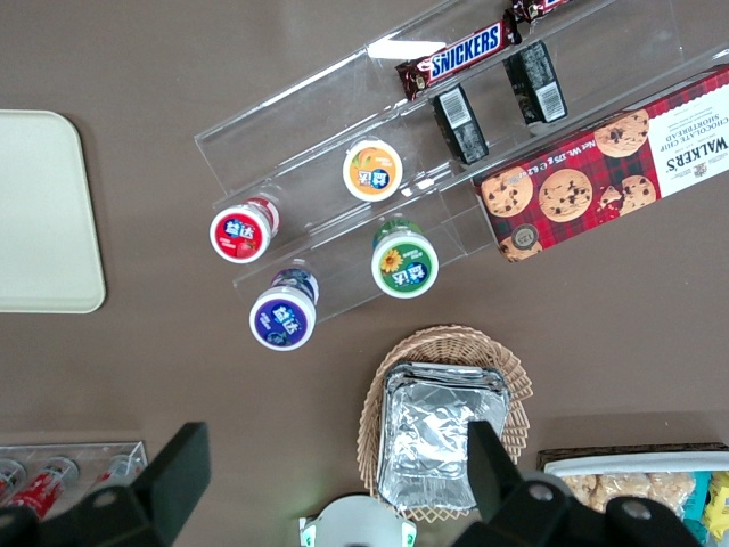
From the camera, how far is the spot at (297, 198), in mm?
570 millimeters
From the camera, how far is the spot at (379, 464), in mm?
602 millimeters
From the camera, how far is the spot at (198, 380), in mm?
646 millimeters
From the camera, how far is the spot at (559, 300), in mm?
616 millimeters
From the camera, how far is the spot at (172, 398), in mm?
656 millimeters
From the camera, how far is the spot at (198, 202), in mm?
573 millimeters
